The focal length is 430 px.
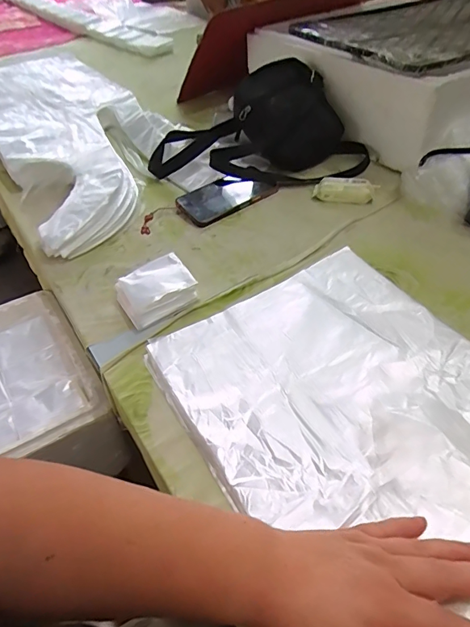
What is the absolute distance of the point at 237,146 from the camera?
30.56 inches

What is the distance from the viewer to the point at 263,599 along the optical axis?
0.27 m

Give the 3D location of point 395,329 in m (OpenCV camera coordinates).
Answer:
(0.184, 0.018, 0.497)

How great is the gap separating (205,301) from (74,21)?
1.42 meters

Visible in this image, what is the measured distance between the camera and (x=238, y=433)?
421 mm

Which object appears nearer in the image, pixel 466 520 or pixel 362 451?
pixel 466 520

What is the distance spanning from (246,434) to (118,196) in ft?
1.48

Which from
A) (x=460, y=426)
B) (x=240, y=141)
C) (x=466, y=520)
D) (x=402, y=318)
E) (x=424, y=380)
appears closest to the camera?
(x=466, y=520)

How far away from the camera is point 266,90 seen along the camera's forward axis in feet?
2.52

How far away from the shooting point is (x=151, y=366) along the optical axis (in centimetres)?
50.3

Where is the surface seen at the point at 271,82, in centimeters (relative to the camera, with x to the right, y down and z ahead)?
(6.3, -40.4, 76.1)

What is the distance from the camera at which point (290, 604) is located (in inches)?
10.53

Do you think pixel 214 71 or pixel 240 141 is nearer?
pixel 240 141

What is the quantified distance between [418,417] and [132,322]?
33.4 centimetres

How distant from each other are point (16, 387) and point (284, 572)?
1.442 feet

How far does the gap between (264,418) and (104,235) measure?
0.40 meters

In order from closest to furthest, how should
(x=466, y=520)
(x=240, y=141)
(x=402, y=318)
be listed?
1. (x=466, y=520)
2. (x=402, y=318)
3. (x=240, y=141)

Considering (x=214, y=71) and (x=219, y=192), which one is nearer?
(x=219, y=192)

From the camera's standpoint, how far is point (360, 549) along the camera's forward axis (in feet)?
1.00

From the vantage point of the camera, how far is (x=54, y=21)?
1.59 metres

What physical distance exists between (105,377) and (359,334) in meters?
0.29

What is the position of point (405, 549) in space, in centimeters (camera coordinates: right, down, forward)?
(12.2, 16.9, 31.1)

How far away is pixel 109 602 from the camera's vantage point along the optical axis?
0.28m
